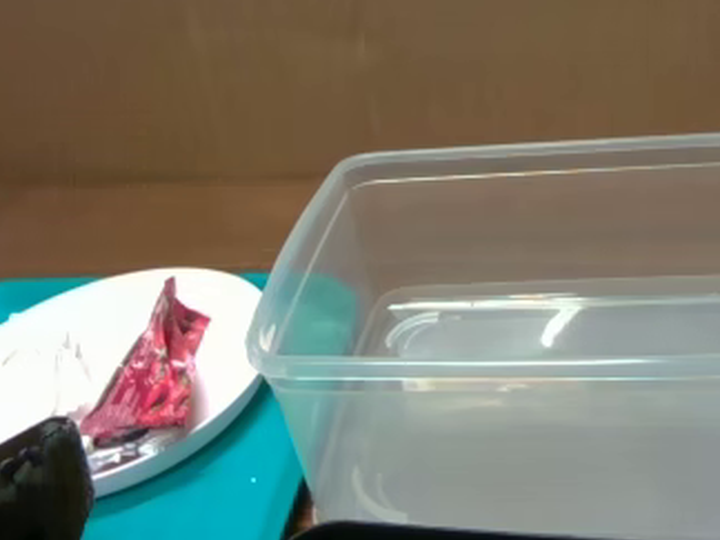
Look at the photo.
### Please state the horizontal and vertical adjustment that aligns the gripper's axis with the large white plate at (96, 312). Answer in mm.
To line the gripper up with the large white plate at (96, 312) in its own frame, it should move 213 mm to the left and 185 mm down.

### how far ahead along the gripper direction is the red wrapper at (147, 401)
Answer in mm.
The red wrapper at (147, 401) lies ahead of the gripper tips, along the gripper axis, by 212 mm.

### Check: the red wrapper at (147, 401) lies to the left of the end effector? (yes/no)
Yes.

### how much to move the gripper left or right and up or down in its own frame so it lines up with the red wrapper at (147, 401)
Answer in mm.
To line the gripper up with the red wrapper at (147, 401) in its own frame, it should move 143 mm to the left and 173 mm down.

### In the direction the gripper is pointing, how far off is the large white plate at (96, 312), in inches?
Moving straight along its axis, the tool tip reaches the level of the large white plate at (96, 312) after 12.2 in.

